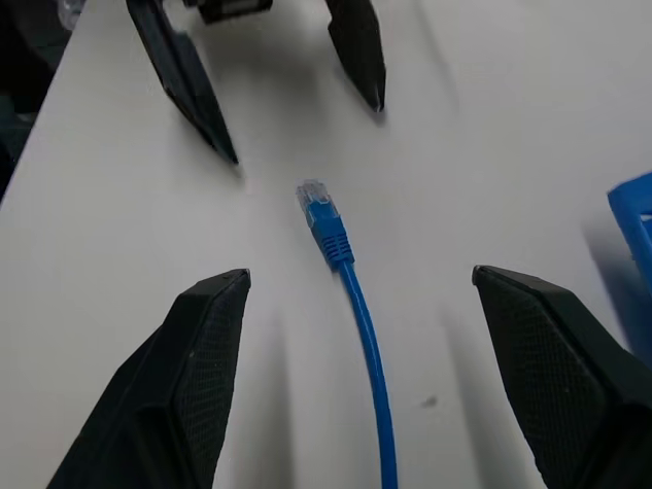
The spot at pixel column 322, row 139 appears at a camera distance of 0.200m.
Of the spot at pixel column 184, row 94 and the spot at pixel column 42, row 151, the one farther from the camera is the spot at pixel column 42, row 151.
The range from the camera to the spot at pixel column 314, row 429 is 0.136m.
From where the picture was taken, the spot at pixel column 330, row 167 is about 0.192m away.
